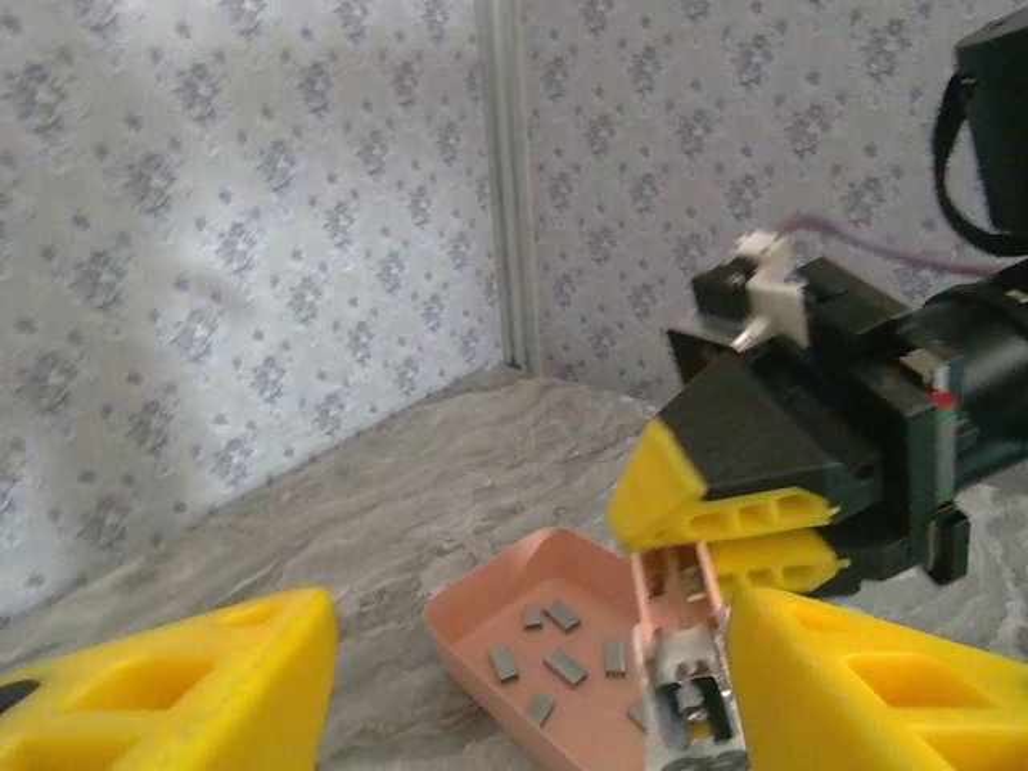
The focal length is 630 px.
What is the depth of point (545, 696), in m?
0.378
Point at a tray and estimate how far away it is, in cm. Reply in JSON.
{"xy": [458, 627], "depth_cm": 42.5}
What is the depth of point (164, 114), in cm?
50.6
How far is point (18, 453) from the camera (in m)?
0.469
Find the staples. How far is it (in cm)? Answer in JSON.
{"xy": [562, 664], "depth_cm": 39.8}
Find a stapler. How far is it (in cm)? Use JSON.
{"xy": [688, 691], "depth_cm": 15.8}
